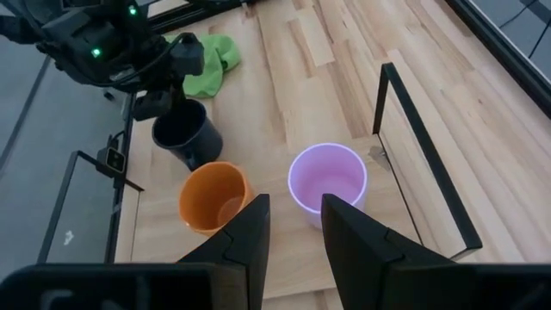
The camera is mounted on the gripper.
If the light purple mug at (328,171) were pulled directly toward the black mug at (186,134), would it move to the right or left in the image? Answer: left
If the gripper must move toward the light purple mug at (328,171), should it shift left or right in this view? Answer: right
